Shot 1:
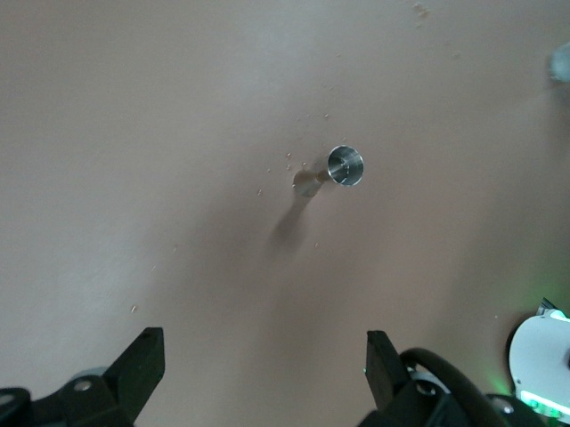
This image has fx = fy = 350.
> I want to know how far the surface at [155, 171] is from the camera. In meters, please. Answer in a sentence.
The z-distance from the camera to the surface at [155, 171] is 0.438 m.
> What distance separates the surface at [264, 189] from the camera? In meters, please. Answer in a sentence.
The photo places the surface at [264, 189] at a depth of 0.485 m.
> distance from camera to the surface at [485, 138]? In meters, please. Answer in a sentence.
From the lens, the surface at [485, 138] is about 0.634 m away.
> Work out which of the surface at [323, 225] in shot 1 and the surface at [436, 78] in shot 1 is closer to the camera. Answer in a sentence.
Between the surface at [323, 225] in shot 1 and the surface at [436, 78] in shot 1, the lens is nearest to the surface at [323, 225] in shot 1.
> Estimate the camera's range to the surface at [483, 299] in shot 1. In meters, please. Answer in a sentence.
Measured from the camera, the surface at [483, 299] in shot 1 is 0.603 m away.
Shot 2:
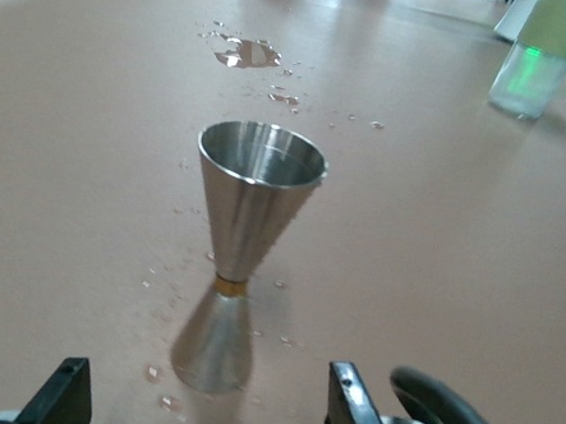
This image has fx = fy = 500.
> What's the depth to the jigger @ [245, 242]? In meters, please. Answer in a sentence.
Looking through the camera, the jigger @ [245, 242] is about 0.184 m away.
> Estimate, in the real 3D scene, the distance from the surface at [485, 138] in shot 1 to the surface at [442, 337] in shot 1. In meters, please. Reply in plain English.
Straight-line distance, the surface at [485, 138] in shot 1 to the surface at [442, 337] in shot 1: 0.369 m.
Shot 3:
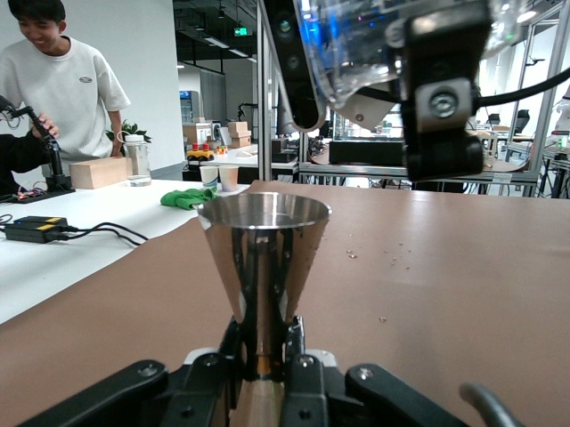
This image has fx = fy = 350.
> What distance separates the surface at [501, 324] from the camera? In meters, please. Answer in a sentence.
The surface at [501, 324] appears at a camera distance of 0.444 m.
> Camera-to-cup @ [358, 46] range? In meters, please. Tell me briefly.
The cup @ [358, 46] lies at roughly 0.164 m from the camera.
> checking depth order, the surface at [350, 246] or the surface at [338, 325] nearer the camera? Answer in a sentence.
Measured from the camera, the closer of the surface at [350, 246] and the surface at [338, 325] is the surface at [338, 325].
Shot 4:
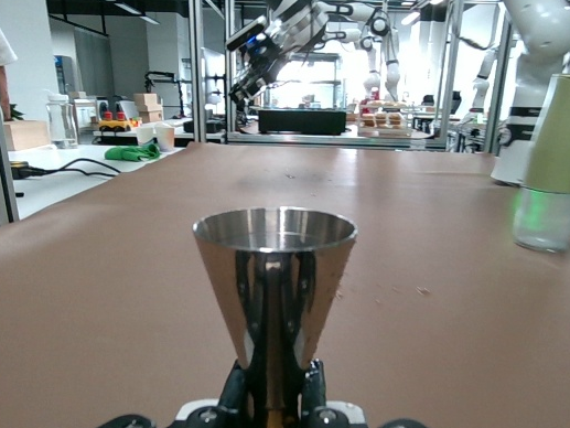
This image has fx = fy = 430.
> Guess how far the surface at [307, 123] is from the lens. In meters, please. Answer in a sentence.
From the lens, the surface at [307, 123] is about 2.359 m away.
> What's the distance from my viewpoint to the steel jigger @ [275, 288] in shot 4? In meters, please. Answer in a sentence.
The z-distance from the camera to the steel jigger @ [275, 288] in shot 4 is 0.114 m.
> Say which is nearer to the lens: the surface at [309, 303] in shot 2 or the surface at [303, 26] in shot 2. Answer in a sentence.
In the comparison between the surface at [309, 303] in shot 2 and the surface at [303, 26] in shot 2, the closer to the camera is the surface at [309, 303] in shot 2.
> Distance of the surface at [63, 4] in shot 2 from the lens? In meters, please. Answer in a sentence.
Measured from the camera, the surface at [63, 4] in shot 2 is 0.644 m away.
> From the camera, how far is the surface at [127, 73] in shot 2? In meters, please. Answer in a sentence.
Seen from the camera, the surface at [127, 73] in shot 2 lies at a depth of 0.502 m.
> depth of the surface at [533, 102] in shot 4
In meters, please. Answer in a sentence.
Along the camera's viewing axis, the surface at [533, 102] in shot 4 is 0.987 m out.
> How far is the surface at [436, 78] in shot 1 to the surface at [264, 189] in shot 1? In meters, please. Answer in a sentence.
The distance from the surface at [436, 78] in shot 1 to the surface at [264, 189] in shot 1 is 0.378 m.
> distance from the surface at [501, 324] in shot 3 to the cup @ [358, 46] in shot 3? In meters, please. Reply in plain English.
Straight-line distance, the surface at [501, 324] in shot 3 to the cup @ [358, 46] in shot 3: 0.432 m.
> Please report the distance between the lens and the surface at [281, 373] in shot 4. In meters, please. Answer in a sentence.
The camera sees the surface at [281, 373] in shot 4 at a depth of 0.127 m.
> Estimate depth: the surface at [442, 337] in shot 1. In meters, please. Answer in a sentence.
The distance between the lens and the surface at [442, 337] in shot 1 is 0.567 m.
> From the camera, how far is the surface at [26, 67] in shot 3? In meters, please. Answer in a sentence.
The distance between the lens and the surface at [26, 67] in shot 3 is 1.487 m.
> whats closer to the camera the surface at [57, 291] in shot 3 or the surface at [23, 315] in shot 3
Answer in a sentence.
Between the surface at [57, 291] in shot 3 and the surface at [23, 315] in shot 3, the one closer to the camera is the surface at [23, 315] in shot 3.
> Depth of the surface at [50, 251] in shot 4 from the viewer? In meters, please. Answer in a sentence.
The z-distance from the camera to the surface at [50, 251] in shot 4 is 0.551 m.
